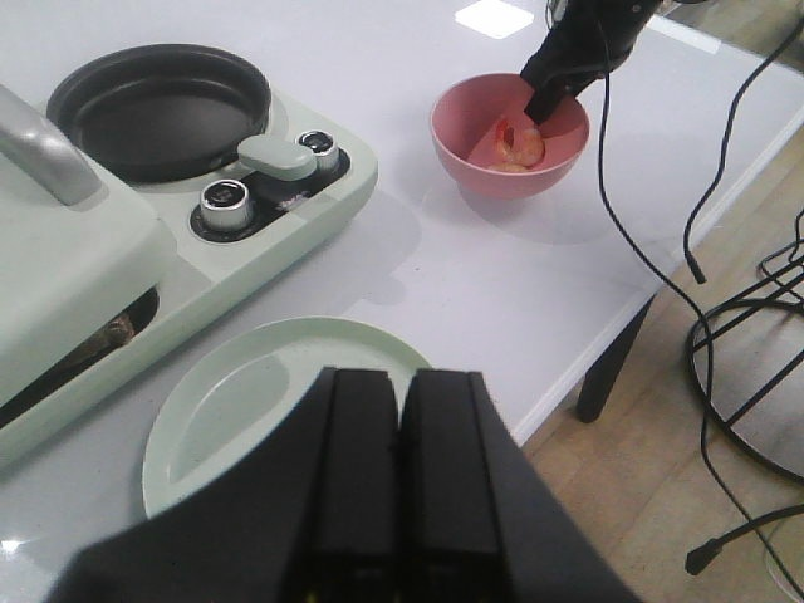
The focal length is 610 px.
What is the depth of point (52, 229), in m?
0.33
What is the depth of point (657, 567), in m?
1.14
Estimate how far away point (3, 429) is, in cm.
31.6
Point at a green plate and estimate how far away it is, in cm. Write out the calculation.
Pixel: (246, 383)
Opposite edges: (146, 448), (395, 336)
Size in pixels = √((395 − 146)² + (448 − 336)²) = 273 px
True size ≈ 16.3 cm
Distance = focal length × true size / size in pixels = 610 × 16.3 / 273 = 36.4 cm
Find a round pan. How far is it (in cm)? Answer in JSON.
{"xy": [160, 112], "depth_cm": 51.2}
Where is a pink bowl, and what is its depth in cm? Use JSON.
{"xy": [470, 107], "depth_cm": 55.1}
